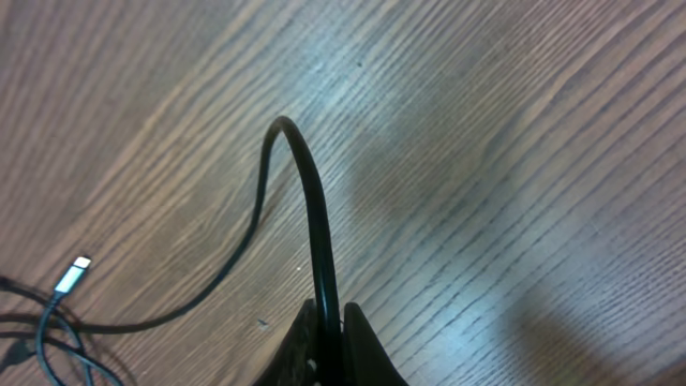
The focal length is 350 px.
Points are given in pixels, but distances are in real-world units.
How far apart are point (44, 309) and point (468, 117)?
0.341 m

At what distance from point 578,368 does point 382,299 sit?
13.3 cm

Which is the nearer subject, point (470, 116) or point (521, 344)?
point (470, 116)

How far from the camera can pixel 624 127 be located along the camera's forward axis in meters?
0.192

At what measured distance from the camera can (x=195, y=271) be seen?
0.246 meters

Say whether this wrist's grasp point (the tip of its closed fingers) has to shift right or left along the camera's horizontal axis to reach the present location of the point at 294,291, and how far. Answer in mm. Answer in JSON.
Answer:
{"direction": "left", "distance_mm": 31}

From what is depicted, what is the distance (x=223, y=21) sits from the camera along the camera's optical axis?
21.0 centimetres

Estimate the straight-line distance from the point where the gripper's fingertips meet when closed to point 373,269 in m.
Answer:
0.136

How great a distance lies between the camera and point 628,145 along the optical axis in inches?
7.62

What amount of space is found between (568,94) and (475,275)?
0.118 metres

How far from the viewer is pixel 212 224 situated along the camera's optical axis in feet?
0.777

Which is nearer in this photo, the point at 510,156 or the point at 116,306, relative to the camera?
the point at 510,156

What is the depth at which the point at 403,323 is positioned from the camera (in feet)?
0.762

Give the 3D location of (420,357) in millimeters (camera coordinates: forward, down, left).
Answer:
(235, 113, -55)

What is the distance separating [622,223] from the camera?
0.202 meters

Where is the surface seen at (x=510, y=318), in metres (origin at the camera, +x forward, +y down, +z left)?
(0.222, 0.082, -0.110)

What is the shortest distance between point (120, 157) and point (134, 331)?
133 millimetres

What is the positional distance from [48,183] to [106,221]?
50mm

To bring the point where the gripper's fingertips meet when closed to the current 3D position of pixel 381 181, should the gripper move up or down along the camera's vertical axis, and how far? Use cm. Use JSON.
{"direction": "up", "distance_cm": 4.1}

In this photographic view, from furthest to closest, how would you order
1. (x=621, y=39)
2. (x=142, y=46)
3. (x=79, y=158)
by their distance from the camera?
(x=79, y=158), (x=142, y=46), (x=621, y=39)

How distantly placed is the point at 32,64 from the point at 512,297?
0.352m

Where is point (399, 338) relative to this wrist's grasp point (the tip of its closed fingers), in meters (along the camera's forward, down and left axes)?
(0.140, 0.065, -0.040)

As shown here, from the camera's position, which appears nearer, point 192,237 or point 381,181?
point 381,181

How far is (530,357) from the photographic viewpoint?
0.739ft

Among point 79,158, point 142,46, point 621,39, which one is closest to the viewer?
point 621,39

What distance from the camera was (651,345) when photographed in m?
0.213

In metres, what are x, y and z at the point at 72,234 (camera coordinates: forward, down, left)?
(0.253, 0.032, 0.197)
